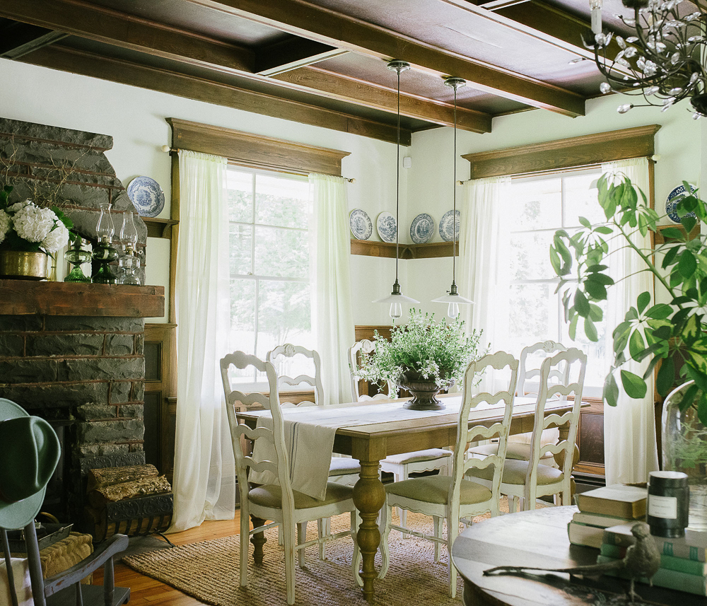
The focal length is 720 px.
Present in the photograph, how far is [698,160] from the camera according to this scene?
15.6 feet

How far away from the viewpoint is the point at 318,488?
3.36 meters

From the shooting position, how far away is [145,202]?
474 centimetres

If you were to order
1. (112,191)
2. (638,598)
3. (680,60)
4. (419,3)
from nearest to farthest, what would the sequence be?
(638,598) < (680,60) < (419,3) < (112,191)

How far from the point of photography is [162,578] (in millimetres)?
3672

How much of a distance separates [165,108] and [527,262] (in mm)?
2974

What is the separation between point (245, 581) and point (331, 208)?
314cm

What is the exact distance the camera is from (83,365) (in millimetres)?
3998

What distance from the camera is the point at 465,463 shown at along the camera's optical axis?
11.2ft

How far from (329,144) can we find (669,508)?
4.86 meters

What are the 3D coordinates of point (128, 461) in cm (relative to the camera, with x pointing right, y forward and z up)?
(-130, 414, -92)

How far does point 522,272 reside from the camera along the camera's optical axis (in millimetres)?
5738

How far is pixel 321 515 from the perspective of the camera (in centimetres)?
340

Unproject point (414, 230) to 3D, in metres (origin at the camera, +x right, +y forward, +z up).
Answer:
(0.55, 6.47, 0.65)

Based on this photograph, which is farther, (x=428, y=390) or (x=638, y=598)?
(x=428, y=390)

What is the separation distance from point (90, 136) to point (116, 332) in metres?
1.16

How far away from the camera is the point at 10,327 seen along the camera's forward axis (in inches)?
147

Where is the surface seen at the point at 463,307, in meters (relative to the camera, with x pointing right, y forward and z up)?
(0.91, 5.95, -0.04)

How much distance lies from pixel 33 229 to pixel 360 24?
199 cm

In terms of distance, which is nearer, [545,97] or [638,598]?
[638,598]

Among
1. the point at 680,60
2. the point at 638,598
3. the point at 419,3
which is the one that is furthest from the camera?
the point at 419,3

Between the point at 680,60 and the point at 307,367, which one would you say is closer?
the point at 680,60

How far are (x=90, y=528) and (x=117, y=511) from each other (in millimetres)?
222
